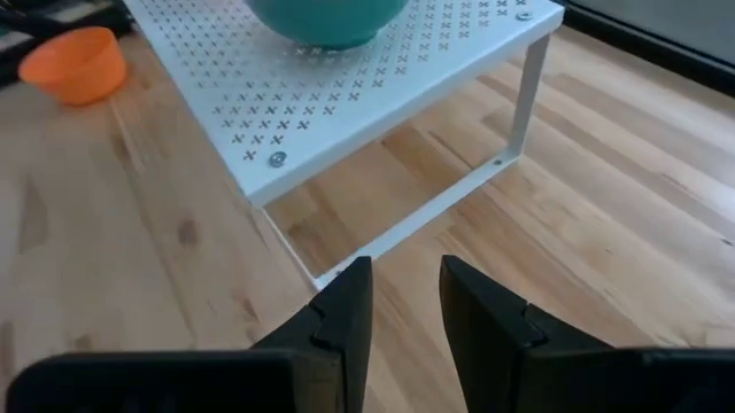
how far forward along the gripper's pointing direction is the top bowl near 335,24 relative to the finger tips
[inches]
4.7 inches
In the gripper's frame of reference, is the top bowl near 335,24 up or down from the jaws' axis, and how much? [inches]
Up 3.1 inches
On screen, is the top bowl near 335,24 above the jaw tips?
Yes
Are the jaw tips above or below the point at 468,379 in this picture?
Above
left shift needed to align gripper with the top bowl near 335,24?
Yes
